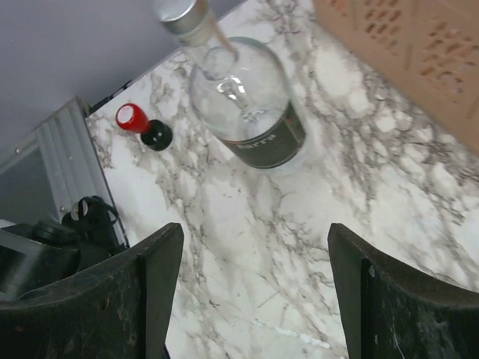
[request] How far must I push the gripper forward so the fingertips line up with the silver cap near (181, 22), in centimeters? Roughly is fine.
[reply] About 13 cm
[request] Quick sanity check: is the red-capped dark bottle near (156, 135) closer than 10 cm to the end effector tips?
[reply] Nope
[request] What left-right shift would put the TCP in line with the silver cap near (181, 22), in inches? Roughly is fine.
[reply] 2 in to the left
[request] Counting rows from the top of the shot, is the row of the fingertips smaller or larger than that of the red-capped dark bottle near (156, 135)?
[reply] Larger
